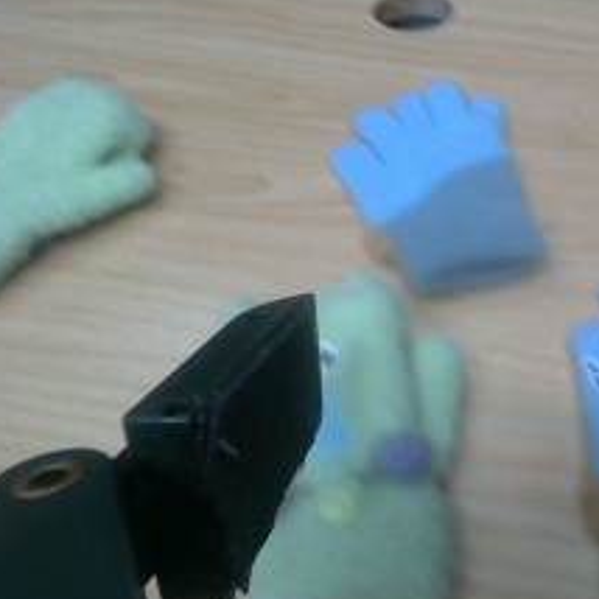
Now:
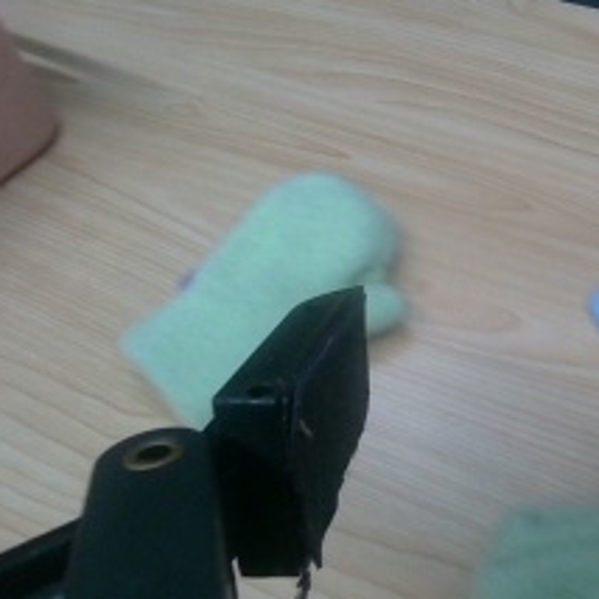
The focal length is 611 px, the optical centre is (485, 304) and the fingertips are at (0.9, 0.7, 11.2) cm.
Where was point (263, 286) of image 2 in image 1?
[14, 173]
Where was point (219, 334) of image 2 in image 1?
out of view
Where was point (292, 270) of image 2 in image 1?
[41, 156]
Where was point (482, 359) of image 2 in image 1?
[233, 214]
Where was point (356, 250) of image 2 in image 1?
[104, 133]
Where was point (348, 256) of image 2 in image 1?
[96, 139]
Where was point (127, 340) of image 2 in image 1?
out of view
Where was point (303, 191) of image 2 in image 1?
[54, 96]
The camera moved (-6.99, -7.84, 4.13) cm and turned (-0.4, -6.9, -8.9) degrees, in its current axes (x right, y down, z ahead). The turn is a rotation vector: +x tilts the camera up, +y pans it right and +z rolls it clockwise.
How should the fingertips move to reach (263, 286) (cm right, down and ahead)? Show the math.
In image 1: (14, 173)
Lens distortion: small
Without the rotation = (14, 173) rotated by (0.4, 6.9, 8.9) degrees = (144, 118)
Parallax in y = 118 - 286 = -168 px
Pixels from centre = 118 - 304 = -186 px
Depth = (focal length × move down - pixels from centre × move ahead) / parallax = (611 × (-7.84) - (-186) × 4.13) / (-168) = (-4790.24 - (-768.18)) / (-168) = -4022.06 / (-168) = 23.9 cm
Right of the camera = (x - centre x) × depth / focal length = (263 - 485) × 23.9 / 611 = -8.7 cm
Down from the camera = (y - centre y) × depth / focal length = (286 - 304) × 23.9 / 611 = -0.7 cm
From the fingertips = (right, down, depth) - fingertips = (-8.7, -0.7, 23.9) - (0.9, 0.7, 11.2) = (-9.6, -1.4, 12.7) cm
Between the fingers? no
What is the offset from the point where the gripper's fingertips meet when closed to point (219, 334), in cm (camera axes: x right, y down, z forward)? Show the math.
In image 1: out of view, so can't triangulate
Depth by eye ≈ 22.3 cm
Right of the camera = (x - centre x) × depth / focal length = (219 - 485) × 22.3 / 611 = -9.7 cm
Down from the camera = (y - centre y) × depth / focal length = (334 - 304) × 22.3 / 611 = 1.1 cm
From the fingertips = (right, down, depth) - fingertips = (-9.7, 1.1, 22.3) - (0.9, 0.7, 11.2) = (-10.6, 0.4, 11.1) cm
Between the fingers? no
